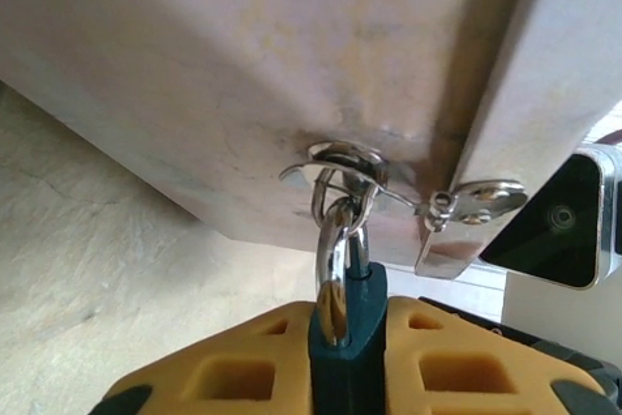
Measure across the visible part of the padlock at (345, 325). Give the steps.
Actual span ≈ 1.2 cm
Opposite edges: (309, 325), (385, 326)
Span in the image = sqrt((385 - 309)^2 + (326 - 325)^2) = 76 px
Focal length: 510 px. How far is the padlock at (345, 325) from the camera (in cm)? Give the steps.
Depth = focal length * actual span / span in the image = 510 * 1.2 / 76 = 8.1 cm
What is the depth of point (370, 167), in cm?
8.0
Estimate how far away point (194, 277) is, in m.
0.19
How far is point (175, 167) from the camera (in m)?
0.11
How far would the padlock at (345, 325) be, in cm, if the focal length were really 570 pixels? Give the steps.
Depth = focal length * actual span / span in the image = 570 * 1.2 / 76 = 9.0 cm
